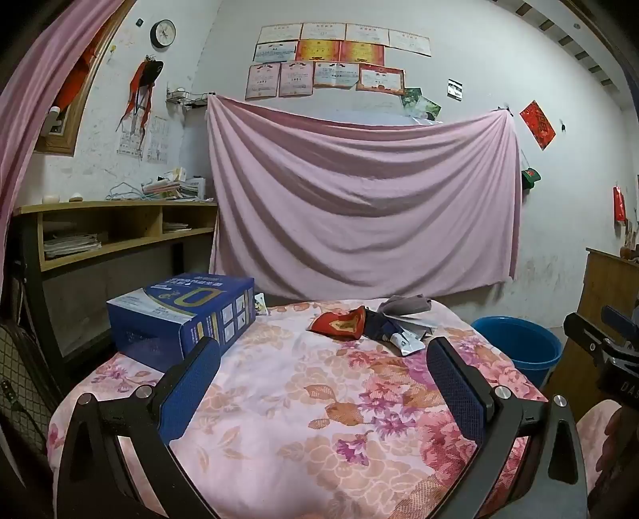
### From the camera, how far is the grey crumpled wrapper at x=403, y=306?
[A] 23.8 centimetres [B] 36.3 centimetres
B

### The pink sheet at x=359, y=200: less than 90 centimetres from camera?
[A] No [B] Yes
A

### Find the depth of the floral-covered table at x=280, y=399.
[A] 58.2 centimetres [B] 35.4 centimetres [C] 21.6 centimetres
C

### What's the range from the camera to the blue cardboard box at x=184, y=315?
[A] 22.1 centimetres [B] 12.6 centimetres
A

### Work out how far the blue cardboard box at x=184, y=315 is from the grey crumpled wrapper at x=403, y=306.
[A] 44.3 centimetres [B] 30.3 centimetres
B

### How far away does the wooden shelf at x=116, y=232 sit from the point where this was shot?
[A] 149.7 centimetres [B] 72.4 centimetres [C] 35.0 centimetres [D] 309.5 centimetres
B

